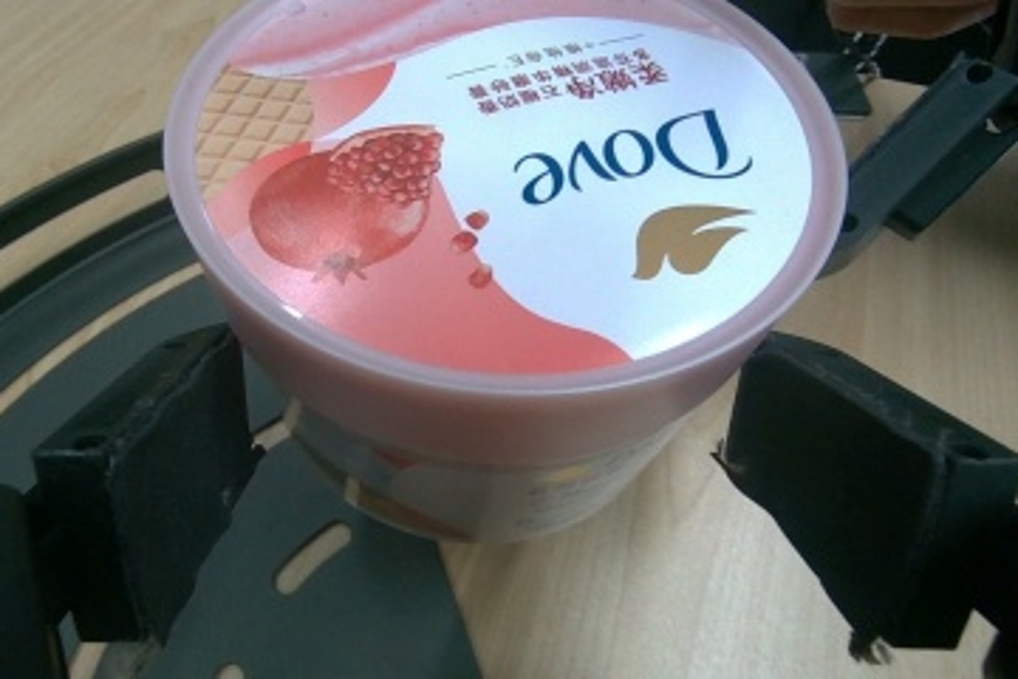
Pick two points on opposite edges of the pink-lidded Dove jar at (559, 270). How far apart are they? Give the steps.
Real size ≈ 6.9 cm
Edge pixels: (207, 270), (818, 270)
Size in the image = 818 − 207 = 611 px
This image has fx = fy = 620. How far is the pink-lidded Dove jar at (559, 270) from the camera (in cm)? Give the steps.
Distance from the camera = focal length × real size / size in the image = 620 × 6.9 / 611 = 7.0 cm
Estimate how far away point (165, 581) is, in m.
0.074
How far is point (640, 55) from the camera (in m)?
0.084
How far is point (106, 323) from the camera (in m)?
0.224
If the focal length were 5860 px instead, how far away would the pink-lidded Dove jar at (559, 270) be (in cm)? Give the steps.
Distance from the camera = focal length × real size / size in the image = 5860 × 6.9 / 611 = 66.2 cm
